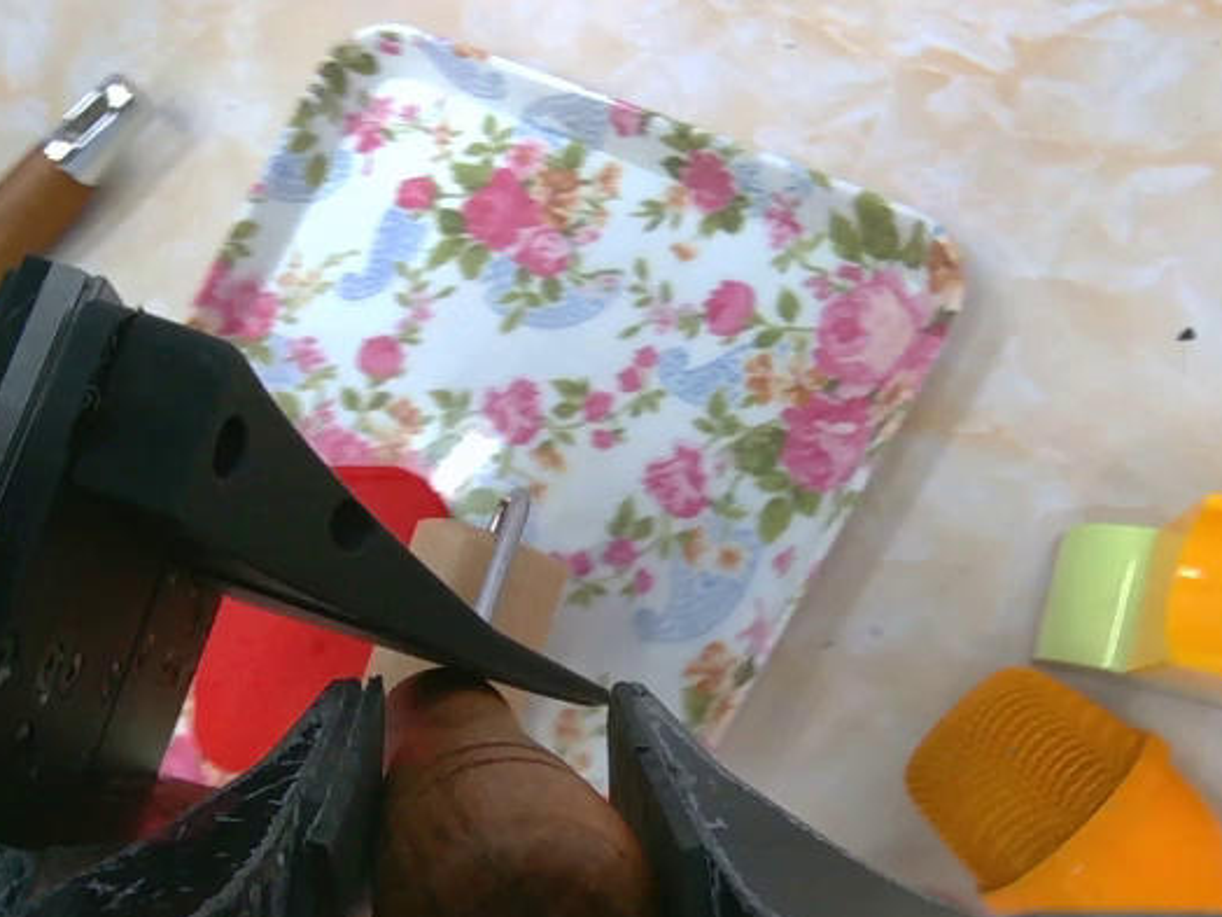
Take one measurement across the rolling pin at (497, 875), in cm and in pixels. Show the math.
Actual size: about 2.7 cm
Endpoints: (374, 875), (649, 875)
Size in the image = 649 - 374 = 275 px
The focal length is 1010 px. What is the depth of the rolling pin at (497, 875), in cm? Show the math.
Depth = focal length * actual size / size in the image = 1010 * 2.7 / 275 = 9.9 cm
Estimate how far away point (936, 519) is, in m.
0.255
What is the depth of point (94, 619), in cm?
12.5
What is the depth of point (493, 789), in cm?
10.3
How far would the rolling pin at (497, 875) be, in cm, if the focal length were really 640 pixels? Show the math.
Depth = focal length * actual size / size in the image = 640 * 2.7 / 275 = 6.3 cm
